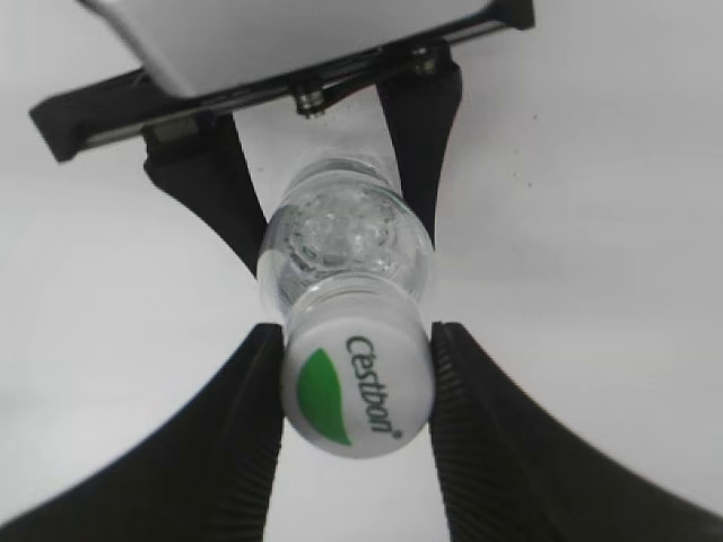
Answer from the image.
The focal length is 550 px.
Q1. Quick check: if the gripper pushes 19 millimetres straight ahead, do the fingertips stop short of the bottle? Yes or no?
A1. yes

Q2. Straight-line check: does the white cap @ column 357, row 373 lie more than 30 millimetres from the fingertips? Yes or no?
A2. no

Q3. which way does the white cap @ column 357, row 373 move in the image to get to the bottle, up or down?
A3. up

